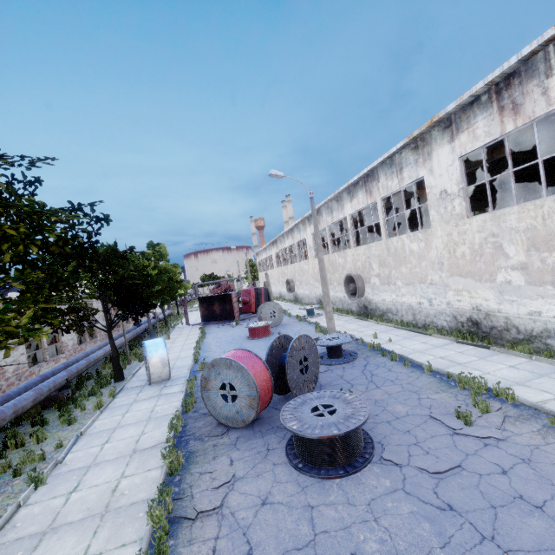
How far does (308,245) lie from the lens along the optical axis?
3091 centimetres

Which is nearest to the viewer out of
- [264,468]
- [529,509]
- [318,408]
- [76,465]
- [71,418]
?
[529,509]

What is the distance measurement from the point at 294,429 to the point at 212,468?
87.2 inches

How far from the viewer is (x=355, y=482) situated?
5391 mm

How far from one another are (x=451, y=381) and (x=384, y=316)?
10.1 m

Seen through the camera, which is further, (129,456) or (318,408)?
(129,456)

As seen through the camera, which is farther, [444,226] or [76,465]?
[444,226]

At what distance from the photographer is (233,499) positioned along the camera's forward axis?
17.8 feet

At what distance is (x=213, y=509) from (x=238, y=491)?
0.60 meters

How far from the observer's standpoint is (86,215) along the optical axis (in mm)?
6168

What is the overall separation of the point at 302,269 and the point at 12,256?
1193 inches

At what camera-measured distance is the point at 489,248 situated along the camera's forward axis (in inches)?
440

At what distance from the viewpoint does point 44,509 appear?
593cm

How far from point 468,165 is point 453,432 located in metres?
13.8

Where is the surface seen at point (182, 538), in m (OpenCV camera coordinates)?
(-1.63, 4.46, 4.75)

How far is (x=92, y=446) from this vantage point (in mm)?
8258

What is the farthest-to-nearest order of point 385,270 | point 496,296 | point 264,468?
point 385,270 → point 496,296 → point 264,468

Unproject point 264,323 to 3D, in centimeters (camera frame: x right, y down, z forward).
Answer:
(-91, 334, 1998)

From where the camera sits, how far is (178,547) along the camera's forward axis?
15.1ft

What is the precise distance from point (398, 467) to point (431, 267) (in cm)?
1110

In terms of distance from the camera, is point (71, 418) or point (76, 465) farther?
point (71, 418)

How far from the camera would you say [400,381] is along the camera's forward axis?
9430 millimetres

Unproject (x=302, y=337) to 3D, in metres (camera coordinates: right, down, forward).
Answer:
(0.84, 2.06, 9.48)
